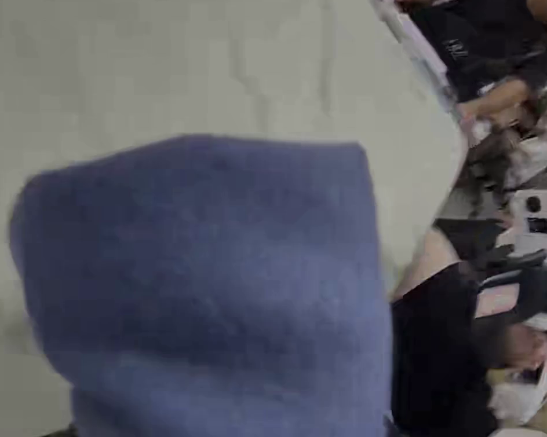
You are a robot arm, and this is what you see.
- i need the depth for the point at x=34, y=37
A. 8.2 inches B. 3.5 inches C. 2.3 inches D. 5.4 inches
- D.
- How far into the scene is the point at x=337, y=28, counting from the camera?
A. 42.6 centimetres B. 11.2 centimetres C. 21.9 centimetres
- A.
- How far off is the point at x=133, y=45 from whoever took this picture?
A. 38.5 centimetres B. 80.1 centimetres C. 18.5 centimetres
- C.
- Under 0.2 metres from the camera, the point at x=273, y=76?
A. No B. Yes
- A.
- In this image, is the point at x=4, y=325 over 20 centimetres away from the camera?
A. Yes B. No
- B.
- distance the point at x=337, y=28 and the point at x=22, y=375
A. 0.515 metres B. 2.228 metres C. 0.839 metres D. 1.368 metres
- A.
